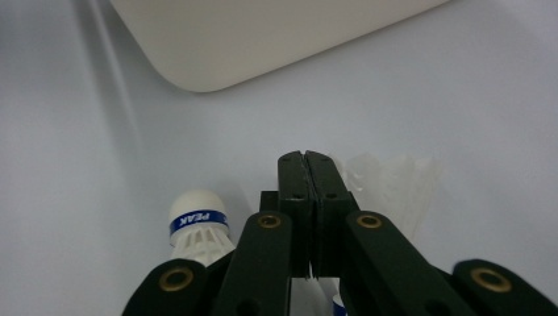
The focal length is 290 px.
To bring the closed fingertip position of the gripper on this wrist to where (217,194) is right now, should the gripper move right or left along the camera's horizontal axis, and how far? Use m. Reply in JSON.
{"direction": "left", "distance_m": 0.041}

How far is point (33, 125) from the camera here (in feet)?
0.561

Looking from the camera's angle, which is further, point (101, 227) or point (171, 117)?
point (171, 117)

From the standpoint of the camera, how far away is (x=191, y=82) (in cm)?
16.2

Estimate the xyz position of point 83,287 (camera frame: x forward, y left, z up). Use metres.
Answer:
(0.134, 0.092, -0.062)

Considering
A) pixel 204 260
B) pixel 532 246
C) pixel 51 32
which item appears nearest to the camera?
pixel 204 260

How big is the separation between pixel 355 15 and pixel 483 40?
9.8 cm

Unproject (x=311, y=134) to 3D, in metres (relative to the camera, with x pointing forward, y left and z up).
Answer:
(0.166, -0.019, 0.013)

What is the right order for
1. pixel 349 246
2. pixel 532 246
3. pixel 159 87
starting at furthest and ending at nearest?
pixel 159 87 → pixel 532 246 → pixel 349 246

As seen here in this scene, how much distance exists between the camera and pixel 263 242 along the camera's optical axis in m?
0.064

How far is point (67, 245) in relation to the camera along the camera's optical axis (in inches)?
5.60

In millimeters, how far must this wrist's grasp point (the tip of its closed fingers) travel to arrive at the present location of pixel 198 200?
49

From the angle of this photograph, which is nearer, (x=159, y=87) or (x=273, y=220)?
(x=273, y=220)

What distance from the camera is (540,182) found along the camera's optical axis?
0.152 meters

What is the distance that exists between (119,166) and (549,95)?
259 millimetres

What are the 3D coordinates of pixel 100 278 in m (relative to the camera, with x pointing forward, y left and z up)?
(0.136, 0.085, -0.058)

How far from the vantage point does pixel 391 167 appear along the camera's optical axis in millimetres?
152

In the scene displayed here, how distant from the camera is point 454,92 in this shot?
176mm

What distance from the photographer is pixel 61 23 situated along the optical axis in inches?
8.08

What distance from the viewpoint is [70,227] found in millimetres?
146

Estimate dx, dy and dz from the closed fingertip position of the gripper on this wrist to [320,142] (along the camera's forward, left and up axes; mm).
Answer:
(51, -15, 15)

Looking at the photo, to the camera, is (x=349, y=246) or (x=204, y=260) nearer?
(x=349, y=246)

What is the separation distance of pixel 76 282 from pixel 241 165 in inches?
3.80

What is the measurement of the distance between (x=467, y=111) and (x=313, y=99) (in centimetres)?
9.2

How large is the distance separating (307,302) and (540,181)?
0.460ft

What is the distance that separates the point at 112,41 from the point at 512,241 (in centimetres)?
26.7

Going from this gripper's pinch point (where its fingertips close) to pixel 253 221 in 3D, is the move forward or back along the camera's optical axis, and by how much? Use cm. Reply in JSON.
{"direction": "back", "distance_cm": 4.1}
